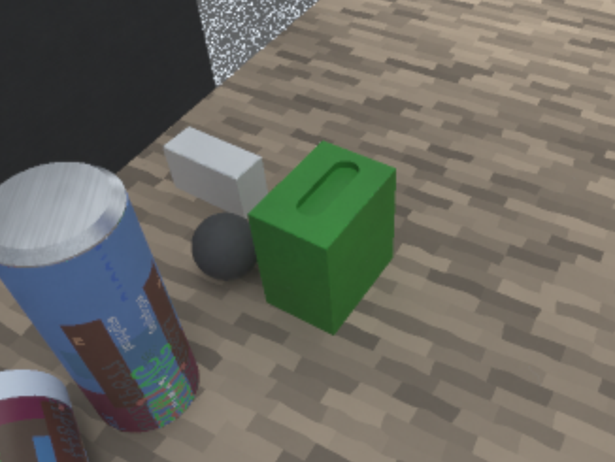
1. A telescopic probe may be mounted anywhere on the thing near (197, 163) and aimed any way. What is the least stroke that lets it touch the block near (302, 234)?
5 cm
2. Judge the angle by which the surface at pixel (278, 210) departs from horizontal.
0°
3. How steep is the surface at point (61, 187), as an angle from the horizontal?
0°
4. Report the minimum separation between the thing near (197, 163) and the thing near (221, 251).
2 cm
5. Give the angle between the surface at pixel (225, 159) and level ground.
0°
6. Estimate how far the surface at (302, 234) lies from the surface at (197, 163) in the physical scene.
13 cm
